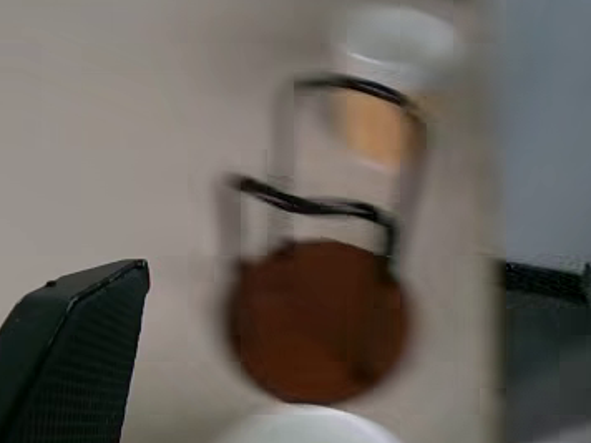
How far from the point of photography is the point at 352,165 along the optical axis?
432mm

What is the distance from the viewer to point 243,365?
32.7 centimetres

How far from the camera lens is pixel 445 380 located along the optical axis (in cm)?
32.7

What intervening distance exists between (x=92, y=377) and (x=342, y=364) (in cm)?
25.3

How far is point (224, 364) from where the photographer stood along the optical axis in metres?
0.327

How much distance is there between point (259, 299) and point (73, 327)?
0.904 feet

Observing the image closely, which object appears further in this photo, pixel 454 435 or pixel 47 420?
pixel 454 435

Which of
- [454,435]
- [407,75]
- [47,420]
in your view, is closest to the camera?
[47,420]

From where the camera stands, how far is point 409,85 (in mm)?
391

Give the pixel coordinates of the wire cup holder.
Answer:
[317,312]

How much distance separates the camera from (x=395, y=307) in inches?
13.62

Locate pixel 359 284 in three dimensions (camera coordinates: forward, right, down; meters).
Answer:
(0.355, 0.035, 0.034)

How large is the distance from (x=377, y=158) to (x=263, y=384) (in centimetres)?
18.5

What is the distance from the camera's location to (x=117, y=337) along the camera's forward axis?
88mm

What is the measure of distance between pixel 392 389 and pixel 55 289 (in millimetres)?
262

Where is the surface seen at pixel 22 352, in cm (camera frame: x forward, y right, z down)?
(6.8, -2.8, 1.4)

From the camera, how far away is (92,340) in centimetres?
7.8

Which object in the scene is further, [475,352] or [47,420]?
[475,352]
